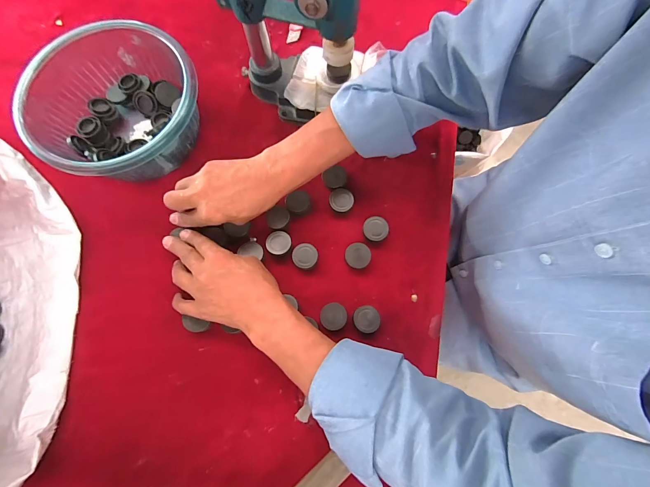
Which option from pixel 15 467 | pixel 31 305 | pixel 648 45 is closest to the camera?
pixel 648 45

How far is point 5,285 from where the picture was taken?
40.0cm

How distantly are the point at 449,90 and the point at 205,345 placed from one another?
40.4cm

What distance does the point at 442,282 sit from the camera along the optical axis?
0.399 m

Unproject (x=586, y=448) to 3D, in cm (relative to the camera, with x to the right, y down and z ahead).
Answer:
(17.2, 13.5, 20.2)

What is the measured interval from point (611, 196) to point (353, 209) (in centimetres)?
26.1

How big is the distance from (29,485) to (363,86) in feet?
1.832

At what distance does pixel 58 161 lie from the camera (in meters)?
0.351

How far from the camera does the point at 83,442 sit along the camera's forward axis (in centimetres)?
35.4

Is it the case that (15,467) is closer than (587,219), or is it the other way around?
(587,219)

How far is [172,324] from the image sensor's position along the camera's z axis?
0.395 m

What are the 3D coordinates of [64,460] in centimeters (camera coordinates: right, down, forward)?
(-29.3, 24.5, 34.6)

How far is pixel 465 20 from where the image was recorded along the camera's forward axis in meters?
0.274

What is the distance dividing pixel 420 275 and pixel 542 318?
14.4 centimetres

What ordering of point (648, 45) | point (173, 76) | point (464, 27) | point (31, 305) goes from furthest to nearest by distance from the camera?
1. point (173, 76)
2. point (31, 305)
3. point (464, 27)
4. point (648, 45)

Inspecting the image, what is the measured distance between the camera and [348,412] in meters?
0.269

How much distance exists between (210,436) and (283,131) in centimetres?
41.0

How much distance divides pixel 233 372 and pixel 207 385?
35 mm

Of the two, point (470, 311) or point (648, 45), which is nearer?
point (648, 45)

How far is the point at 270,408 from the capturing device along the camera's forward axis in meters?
0.365

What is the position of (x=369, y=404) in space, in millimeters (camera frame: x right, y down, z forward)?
(39, 141, 269)

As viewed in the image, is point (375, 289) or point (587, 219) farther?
point (375, 289)

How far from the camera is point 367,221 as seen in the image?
403 mm
